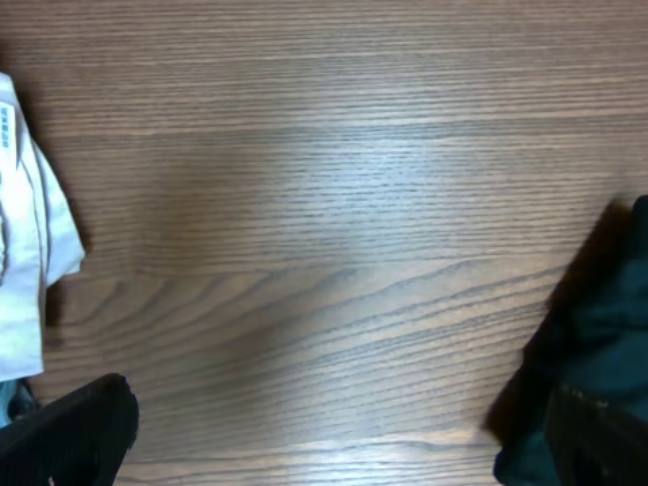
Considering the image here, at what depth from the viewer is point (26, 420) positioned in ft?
0.23

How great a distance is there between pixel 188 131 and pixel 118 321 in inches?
5.03

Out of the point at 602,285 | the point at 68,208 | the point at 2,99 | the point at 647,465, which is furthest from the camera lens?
the point at 602,285

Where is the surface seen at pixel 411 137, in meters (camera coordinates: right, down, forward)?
(0.057, -0.069, 0.284)

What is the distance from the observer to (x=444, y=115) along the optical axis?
284 millimetres

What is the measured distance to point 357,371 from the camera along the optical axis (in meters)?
0.30

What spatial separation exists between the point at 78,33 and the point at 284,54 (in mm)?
121

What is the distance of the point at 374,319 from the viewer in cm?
29.3

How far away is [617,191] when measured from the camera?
297 mm

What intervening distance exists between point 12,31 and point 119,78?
0.210ft

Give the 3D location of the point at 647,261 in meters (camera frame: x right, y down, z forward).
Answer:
(0.207, 0.012, 0.270)

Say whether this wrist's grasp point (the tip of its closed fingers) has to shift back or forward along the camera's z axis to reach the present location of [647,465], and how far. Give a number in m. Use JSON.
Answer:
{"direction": "back", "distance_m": 0.032}

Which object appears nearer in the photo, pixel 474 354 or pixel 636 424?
pixel 636 424

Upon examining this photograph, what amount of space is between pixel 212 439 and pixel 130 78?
0.772 feet

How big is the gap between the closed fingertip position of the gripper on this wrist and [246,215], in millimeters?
200

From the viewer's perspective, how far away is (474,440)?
12.09 inches

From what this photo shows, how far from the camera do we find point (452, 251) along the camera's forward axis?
29.3cm

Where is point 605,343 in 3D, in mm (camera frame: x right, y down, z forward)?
(182, 65, 274)

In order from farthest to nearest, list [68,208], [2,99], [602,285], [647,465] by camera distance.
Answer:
1. [602,285]
2. [68,208]
3. [2,99]
4. [647,465]

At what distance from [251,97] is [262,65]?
0.02 metres

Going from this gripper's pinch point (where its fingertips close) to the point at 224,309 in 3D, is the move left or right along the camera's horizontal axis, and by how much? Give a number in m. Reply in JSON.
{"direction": "left", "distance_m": 0.067}

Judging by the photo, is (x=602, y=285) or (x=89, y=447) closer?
(x=89, y=447)

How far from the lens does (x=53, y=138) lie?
10.59 inches

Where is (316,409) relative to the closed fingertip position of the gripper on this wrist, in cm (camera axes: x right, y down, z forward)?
(-0.8, 7.9, 20.2)

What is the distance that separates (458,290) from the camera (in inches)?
11.64

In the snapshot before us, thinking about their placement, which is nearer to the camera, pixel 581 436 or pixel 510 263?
pixel 581 436

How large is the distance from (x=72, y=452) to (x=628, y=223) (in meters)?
0.34
